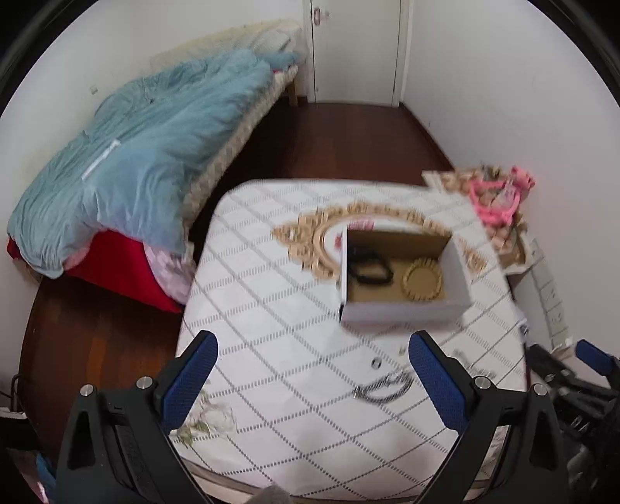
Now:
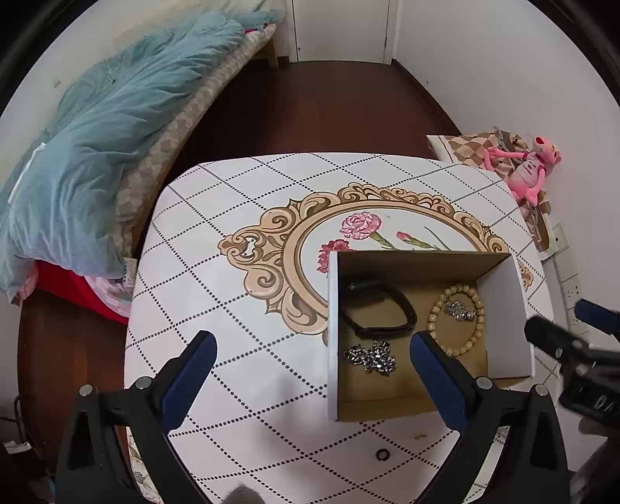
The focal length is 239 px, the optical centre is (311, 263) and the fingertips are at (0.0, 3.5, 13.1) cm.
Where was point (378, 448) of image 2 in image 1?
[373, 358]
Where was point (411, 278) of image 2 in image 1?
[393, 252]
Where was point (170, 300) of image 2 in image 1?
[234, 263]
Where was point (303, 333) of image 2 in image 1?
[325, 281]
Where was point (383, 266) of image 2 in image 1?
[374, 241]
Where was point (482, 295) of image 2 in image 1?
[440, 267]
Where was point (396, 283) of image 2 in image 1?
[383, 254]
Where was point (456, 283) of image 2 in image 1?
[422, 256]
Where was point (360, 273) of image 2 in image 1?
[360, 245]
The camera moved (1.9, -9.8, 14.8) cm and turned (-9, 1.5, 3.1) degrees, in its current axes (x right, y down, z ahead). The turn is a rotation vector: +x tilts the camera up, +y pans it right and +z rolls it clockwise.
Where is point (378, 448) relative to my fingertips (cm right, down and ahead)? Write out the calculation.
Match in image 1: (373, 358)
Lens distortion: too large to triangulate
Estimated depth ~ 16.8 cm
Right of the camera ~ 6.4 cm
Down from the camera ~ 17.5 cm
From the fingertips = (right, down, depth) - fingertips = (6.4, 17.5, 16.8) - (0.0, 3.5, 13.1) = (6.4, 14.0, 3.7) cm
Between the fingers? no
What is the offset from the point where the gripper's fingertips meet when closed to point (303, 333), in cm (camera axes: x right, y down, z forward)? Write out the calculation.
Match in image 1: (325, 281)
Lens distortion: small
Corrected for the turn = (325, 281) rotated by (9, -1.5, -3.1) degrees = (319, 243)
Parallax in y = 243 - 333 = -90 px
Pixels from centre = 243 - 263 = -20 px
Depth = (focal length * move down - pixels from centre * move ahead) / parallax = (239 * (-9.8) - (-20) * 14.8) / (-90) = (-2342.2 - (-296)) / (-90) = -2046.2 / (-90) = 22.7 cm
Right of the camera ~ -0.7 cm
Down from the camera ~ 6.9 cm
From the fingertips = (right, down, depth) - fingertips = (-0.7, 6.9, 22.7) - (0.0, 3.5, 13.1) = (-0.7, 3.4, 9.6) cm
Between the fingers? no
